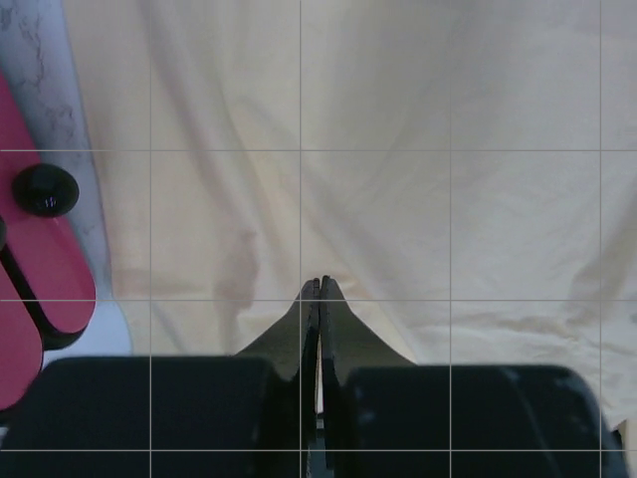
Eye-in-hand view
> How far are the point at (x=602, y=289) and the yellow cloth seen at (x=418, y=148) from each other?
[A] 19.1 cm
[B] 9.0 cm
[A] 19.1 cm
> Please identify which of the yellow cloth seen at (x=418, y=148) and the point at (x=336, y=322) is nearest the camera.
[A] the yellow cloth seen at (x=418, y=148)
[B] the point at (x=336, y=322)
[B] the point at (x=336, y=322)
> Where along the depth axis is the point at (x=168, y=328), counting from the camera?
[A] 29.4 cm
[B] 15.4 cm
[A] 29.4 cm
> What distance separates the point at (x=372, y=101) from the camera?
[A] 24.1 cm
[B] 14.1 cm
[A] 24.1 cm
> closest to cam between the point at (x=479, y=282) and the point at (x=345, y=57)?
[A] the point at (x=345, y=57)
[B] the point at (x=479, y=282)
[A] the point at (x=345, y=57)
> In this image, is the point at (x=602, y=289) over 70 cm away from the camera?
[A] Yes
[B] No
[B] No
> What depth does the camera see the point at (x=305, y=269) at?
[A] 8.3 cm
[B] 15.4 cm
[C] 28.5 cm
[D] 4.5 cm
[C] 28.5 cm
